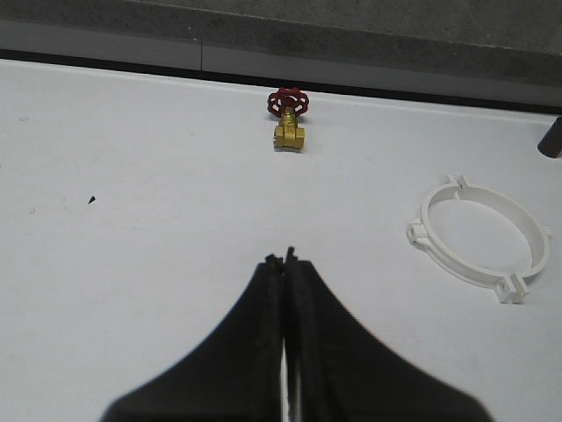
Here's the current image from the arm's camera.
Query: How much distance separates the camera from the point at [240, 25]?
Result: The point at [240, 25] sits about 21.1 inches away.
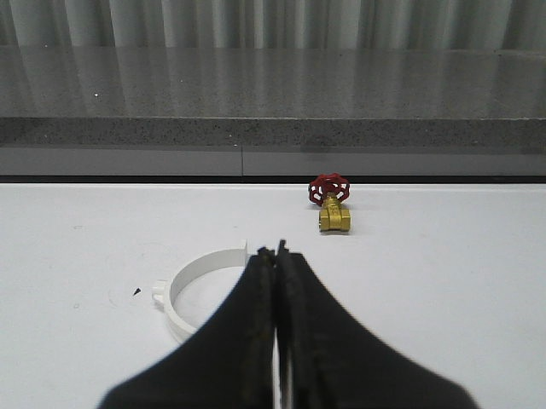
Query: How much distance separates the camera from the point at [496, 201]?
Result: The point at [496, 201] sits about 21.4 inches away.
